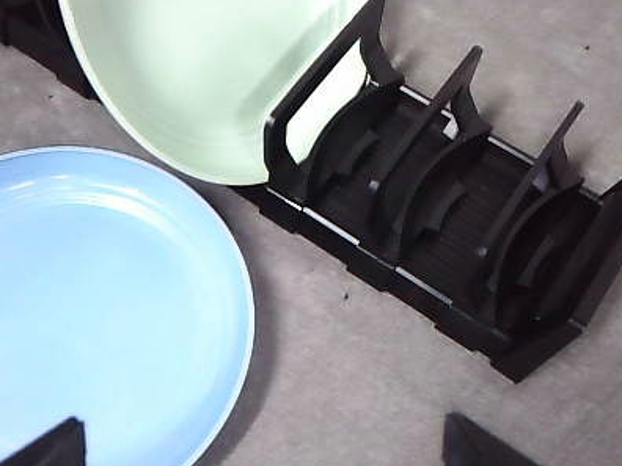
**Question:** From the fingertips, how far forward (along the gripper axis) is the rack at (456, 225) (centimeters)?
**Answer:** 27.2 cm

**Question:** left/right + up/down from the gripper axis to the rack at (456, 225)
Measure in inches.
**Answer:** 4.2 in to the right, then 1.9 in down

